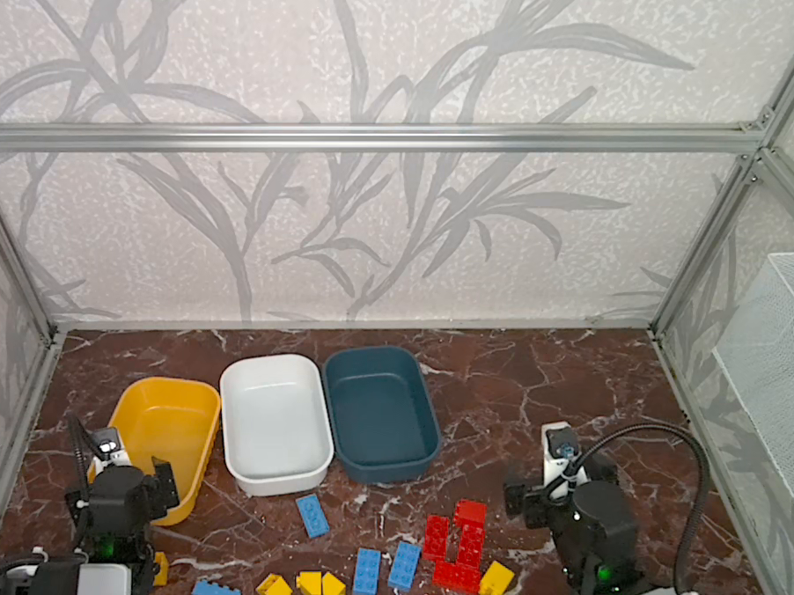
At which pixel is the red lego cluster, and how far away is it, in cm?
(462, 574), 90.2 cm
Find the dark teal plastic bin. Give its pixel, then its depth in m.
(382, 406), 1.094 m
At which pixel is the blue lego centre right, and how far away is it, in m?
(402, 570), 0.910 m
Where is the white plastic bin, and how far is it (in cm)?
(278, 437), 106.9 cm
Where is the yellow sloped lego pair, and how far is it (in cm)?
(319, 588), 87.7 cm
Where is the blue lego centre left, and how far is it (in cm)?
(368, 561), 91.2 cm
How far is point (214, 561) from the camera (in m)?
0.931
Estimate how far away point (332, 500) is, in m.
0.997
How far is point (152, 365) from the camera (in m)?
1.180
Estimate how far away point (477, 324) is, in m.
1.272
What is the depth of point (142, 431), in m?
1.078
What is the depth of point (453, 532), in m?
0.962
